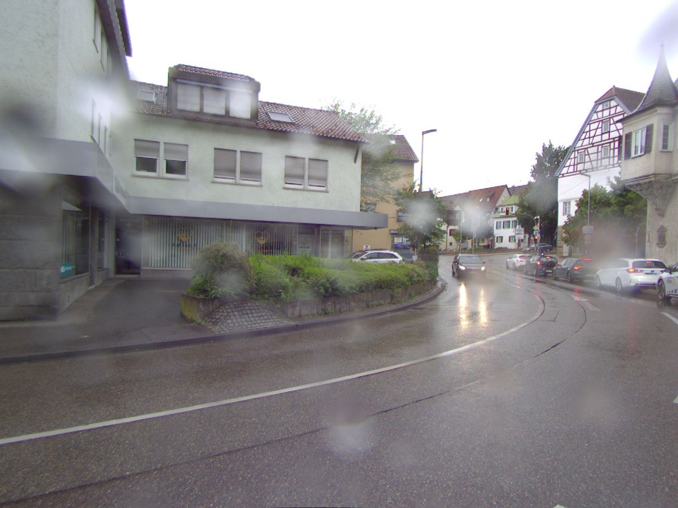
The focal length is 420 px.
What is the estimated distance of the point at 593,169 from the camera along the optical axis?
51.2m

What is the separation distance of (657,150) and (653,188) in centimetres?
199

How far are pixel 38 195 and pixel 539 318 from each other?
11520 mm

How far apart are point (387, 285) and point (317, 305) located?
12.7 feet

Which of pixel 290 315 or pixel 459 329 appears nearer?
pixel 459 329

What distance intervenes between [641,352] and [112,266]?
1755 centimetres

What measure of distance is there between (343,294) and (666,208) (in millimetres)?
21834

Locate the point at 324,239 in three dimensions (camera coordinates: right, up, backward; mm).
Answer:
(-855, 788, -24117)

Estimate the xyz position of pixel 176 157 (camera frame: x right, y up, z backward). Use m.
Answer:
(-7.08, 4.04, -17.88)

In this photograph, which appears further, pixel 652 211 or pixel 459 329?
pixel 652 211

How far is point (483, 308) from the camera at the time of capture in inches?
484

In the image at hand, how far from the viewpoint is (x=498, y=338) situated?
7.94m

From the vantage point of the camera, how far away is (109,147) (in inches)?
659

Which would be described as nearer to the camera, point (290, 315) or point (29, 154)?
point (29, 154)

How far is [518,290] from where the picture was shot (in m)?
17.7

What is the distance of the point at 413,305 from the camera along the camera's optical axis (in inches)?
528

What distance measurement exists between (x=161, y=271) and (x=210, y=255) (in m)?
9.36

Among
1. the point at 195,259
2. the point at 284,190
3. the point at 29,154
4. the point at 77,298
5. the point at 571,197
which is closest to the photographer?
the point at 29,154

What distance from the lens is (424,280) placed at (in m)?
17.7

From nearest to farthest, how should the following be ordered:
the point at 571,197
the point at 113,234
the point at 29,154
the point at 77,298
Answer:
the point at 29,154 → the point at 77,298 → the point at 113,234 → the point at 571,197

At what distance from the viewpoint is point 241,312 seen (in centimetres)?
920

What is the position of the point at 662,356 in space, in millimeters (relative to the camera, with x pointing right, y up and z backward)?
(4855, -1483, -6489)

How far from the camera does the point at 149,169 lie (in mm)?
17452
